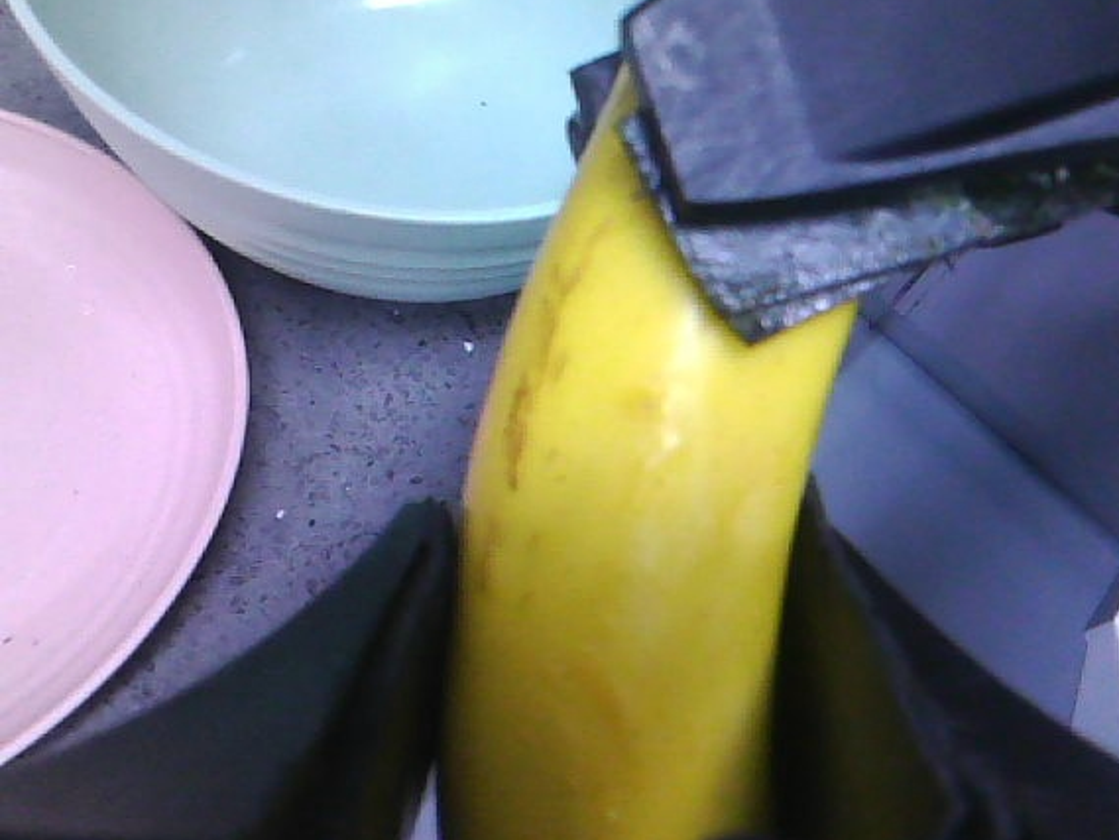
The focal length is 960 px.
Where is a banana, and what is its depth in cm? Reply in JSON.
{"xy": [644, 443], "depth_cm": 10.1}
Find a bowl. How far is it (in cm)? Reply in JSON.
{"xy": [347, 109], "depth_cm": 32.5}
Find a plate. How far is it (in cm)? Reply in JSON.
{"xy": [124, 380], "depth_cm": 26.8}
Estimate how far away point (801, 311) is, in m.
0.105
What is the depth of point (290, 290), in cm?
29.6
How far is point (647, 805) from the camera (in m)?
0.103
